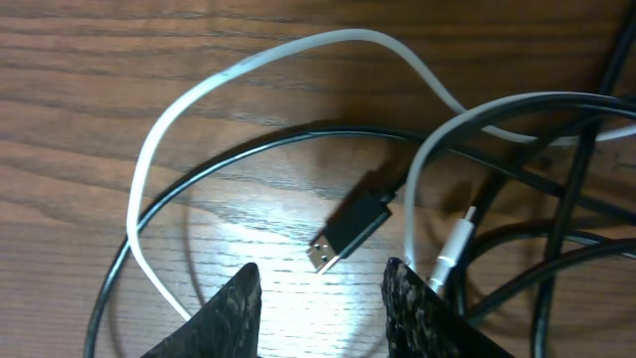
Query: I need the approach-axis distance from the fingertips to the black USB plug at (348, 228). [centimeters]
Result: 3.8
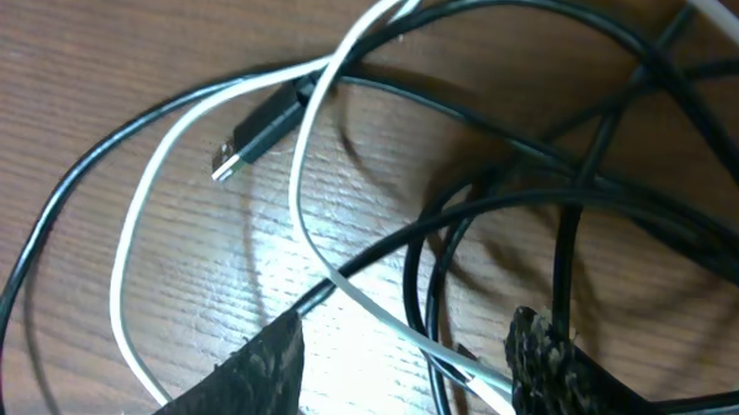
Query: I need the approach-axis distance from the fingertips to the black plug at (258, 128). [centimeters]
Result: 6.4
